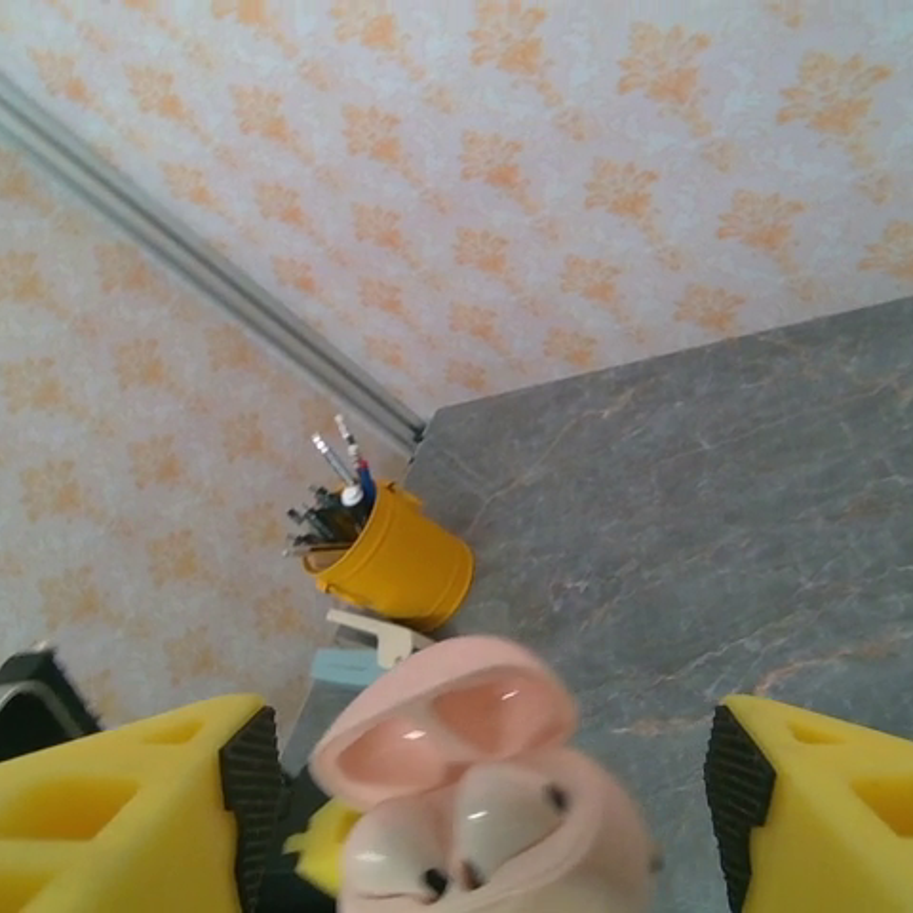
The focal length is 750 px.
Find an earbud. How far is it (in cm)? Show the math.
Position in the image: (506, 807)
Edges: (455, 843), (543, 777)
Size in the image = sqrt((543 - 455)^2 + (843 - 777)^2) = 110 px
Actual size: about 1.6 cm
Depth = focal length * actual size / size in the image = 750 * 1.6 / 110 = 10.9 cm
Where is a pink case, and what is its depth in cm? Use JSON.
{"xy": [472, 702], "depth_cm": 12.0}
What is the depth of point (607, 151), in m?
0.488
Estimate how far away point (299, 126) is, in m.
0.566
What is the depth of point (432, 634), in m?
0.636
